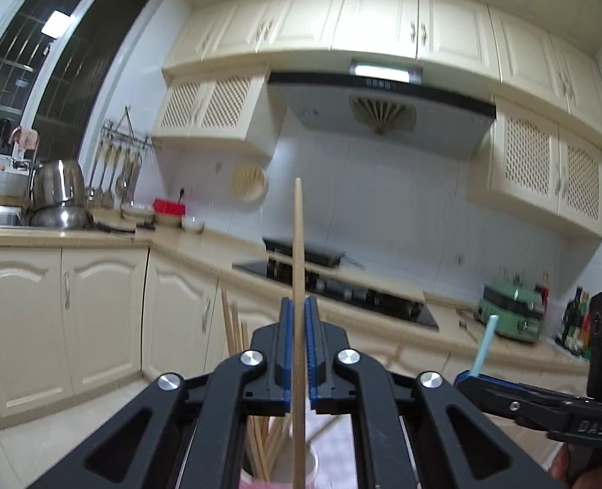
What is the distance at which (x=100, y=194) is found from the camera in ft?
3.918

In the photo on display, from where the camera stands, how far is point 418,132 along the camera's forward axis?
1.077 meters

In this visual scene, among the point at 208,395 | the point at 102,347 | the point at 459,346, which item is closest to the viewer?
the point at 208,395

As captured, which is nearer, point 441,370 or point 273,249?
point 441,370

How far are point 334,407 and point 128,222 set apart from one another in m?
1.492

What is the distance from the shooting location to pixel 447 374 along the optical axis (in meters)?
0.664

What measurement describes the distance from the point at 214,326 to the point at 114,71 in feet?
5.004

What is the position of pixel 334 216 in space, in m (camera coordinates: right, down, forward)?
(0.172, -0.144, 1.374)

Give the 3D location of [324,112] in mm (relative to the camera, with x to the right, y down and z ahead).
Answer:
(114, -637, 1178)

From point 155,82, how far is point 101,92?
382mm

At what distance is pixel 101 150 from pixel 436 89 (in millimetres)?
1654

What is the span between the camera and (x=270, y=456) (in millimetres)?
192

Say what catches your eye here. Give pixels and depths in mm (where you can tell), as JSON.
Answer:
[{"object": "single chopstick", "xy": [299, 278], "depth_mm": 133}, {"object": "pink cup", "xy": [279, 488]}]

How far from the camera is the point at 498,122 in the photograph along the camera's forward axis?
79.9cm

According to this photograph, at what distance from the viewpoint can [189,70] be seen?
50.24 inches

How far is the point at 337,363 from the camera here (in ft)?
0.256

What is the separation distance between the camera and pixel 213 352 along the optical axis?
935 millimetres

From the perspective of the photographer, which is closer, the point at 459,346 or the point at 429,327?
the point at 459,346
